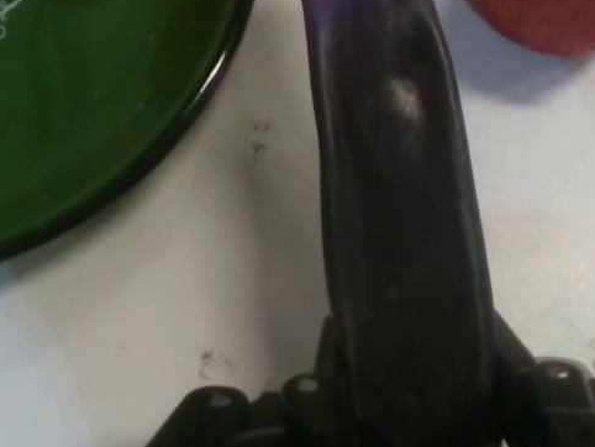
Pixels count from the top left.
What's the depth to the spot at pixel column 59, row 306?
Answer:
About 23 centimetres.
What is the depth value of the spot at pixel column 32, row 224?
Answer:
About 21 centimetres.
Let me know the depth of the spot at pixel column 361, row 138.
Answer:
About 16 centimetres.
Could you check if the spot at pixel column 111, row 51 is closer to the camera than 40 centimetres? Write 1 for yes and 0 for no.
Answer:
1
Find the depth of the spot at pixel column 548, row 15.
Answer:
About 22 centimetres.
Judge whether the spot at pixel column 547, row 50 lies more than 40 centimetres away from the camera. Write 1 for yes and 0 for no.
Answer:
0
